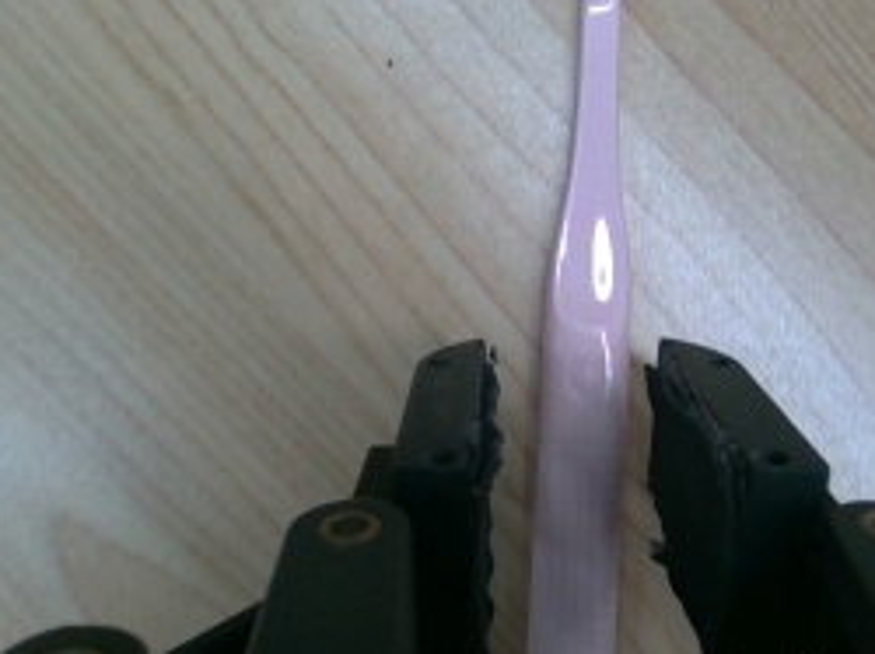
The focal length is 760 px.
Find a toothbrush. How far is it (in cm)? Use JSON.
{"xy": [586, 306], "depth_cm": 11.8}
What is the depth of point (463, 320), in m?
0.119
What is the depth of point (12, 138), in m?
0.122
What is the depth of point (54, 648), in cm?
5.7
